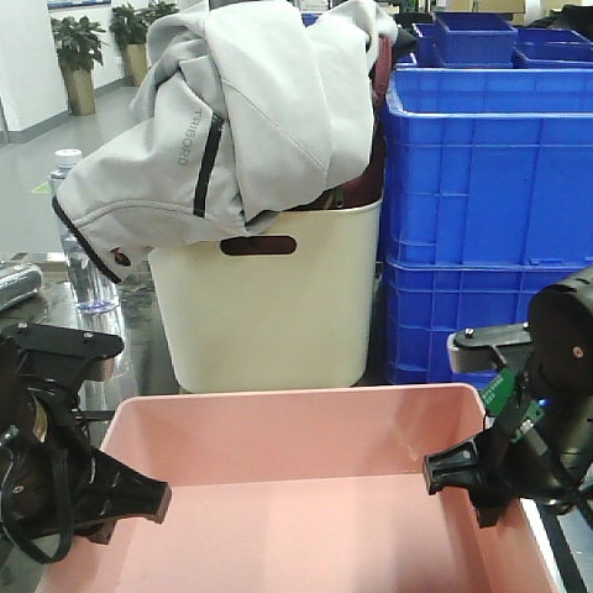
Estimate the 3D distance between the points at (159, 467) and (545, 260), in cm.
43.9
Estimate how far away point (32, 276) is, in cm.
92.1
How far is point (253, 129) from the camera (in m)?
0.486
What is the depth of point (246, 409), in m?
0.556
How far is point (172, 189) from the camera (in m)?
0.496
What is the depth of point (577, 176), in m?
0.610
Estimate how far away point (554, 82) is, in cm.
85.6
